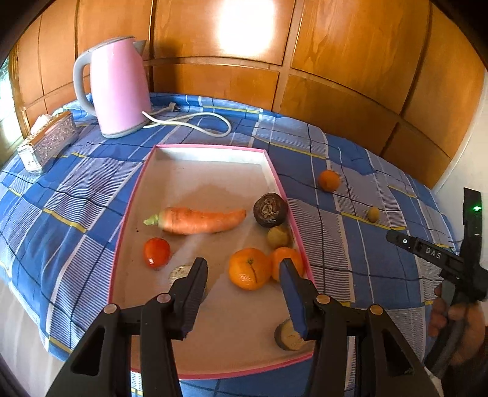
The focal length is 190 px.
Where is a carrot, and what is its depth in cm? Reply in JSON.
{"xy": [198, 220], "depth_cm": 19.9}
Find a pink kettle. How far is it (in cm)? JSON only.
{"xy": [117, 89], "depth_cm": 26.7}
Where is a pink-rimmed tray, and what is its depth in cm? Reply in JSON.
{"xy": [209, 155], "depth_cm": 29.9}
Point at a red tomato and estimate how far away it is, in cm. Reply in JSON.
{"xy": [156, 252], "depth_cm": 16.5}
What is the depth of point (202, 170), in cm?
28.7
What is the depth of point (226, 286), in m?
0.18
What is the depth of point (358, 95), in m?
0.38
